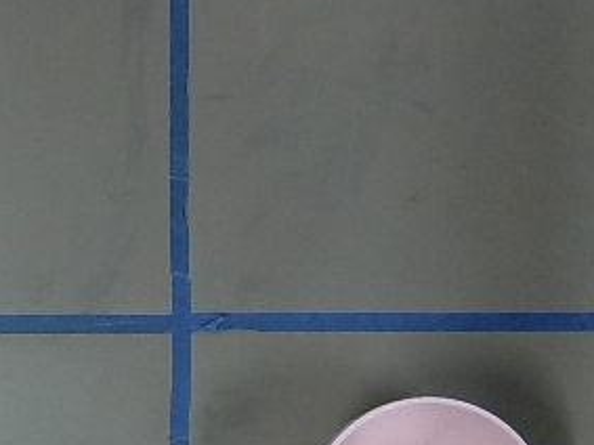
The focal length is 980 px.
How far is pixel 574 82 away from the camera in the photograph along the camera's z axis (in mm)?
546

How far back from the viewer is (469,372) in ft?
1.748

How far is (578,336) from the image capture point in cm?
54.2

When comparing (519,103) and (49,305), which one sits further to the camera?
(519,103)

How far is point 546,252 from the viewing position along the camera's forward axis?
0.541 meters

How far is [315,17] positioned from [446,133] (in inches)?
3.61

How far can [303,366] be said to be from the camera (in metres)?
0.519

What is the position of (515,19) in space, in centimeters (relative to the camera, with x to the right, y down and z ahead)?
(11.3, -10.6, 54.2)

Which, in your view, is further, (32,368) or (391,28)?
(391,28)

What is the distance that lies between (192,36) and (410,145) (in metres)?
0.129

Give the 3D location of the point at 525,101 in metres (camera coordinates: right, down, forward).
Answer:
(0.119, -0.063, 0.542)

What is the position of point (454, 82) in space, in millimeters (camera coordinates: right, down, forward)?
(82, -73, 536)

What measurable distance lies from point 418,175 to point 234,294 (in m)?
0.116

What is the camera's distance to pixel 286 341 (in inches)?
20.37

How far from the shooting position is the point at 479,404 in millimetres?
533

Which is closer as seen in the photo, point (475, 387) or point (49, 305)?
point (49, 305)

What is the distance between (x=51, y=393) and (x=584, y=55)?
1.096 ft

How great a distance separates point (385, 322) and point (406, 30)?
0.506 ft

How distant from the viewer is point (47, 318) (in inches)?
19.58

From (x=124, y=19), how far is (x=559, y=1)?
23.0 centimetres

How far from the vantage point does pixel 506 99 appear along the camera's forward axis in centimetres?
54.0
